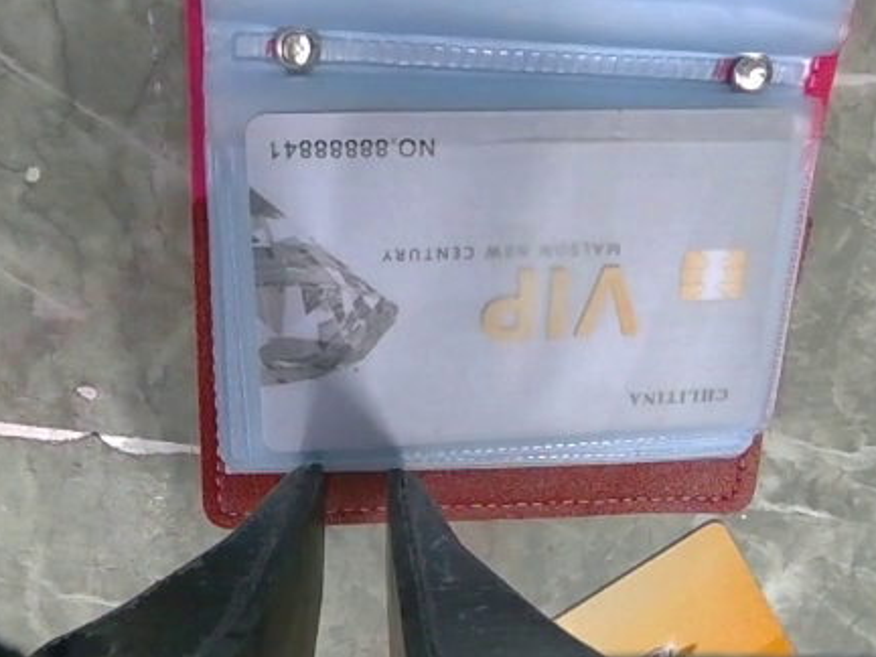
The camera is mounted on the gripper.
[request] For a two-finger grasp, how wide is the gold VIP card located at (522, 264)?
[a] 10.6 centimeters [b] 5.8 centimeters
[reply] b
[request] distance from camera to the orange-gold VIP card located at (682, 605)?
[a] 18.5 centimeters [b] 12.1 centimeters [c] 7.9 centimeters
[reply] a
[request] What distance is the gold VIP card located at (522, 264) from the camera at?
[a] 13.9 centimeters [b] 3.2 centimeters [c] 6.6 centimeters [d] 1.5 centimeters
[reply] a
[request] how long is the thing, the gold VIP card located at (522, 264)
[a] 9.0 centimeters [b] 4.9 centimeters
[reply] a
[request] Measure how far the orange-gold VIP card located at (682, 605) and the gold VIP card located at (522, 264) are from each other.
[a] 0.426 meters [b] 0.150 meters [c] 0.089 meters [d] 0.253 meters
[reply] c
